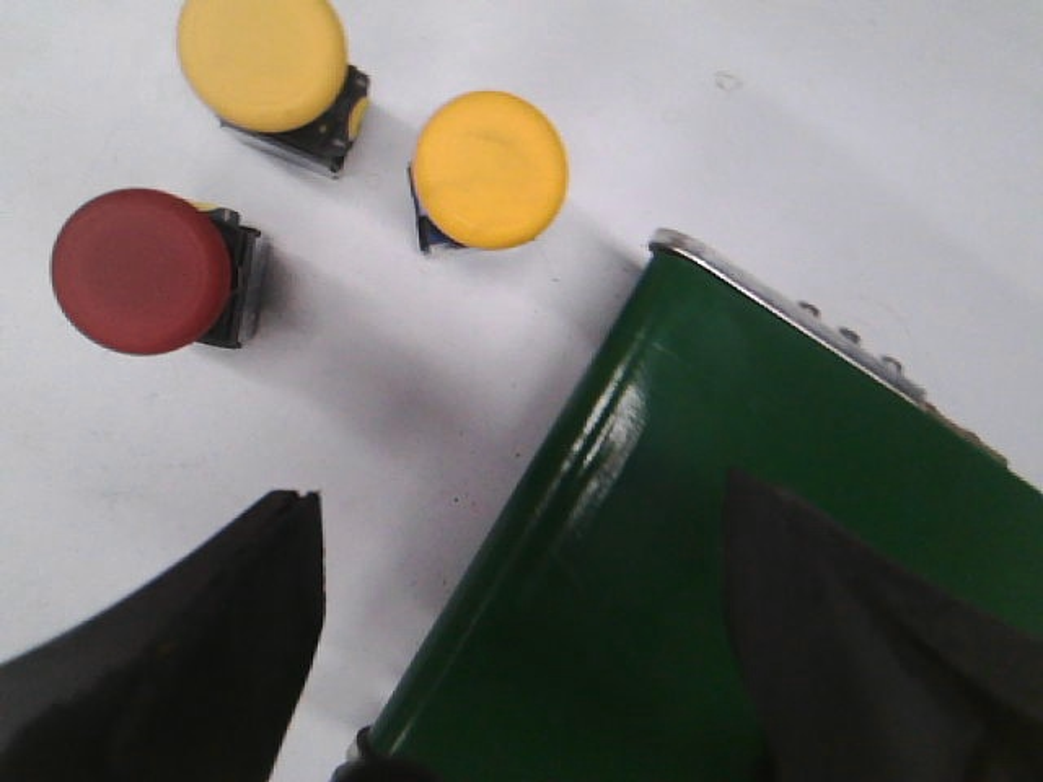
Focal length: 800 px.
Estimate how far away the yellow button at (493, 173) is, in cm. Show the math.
True size ≈ 3.8 cm
Endpoints: (434, 114), (546, 226)
Size in pixels = √((546 − 434)² + (226 − 114)²) = 158 px
Depth = focal length × true size / size in pixels = 800 × 3.8 / 158 = 19.2 cm
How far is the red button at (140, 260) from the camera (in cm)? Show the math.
True size ≈ 3.7 cm
Endpoints: (140, 189), (140, 352)
Size in pixels = 352 − 189 = 163 px
Depth = focal length × true size / size in pixels = 800 × 3.7 / 163 = 18.2 cm
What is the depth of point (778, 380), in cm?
21.0
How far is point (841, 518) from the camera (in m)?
0.214
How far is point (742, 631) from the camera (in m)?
0.114
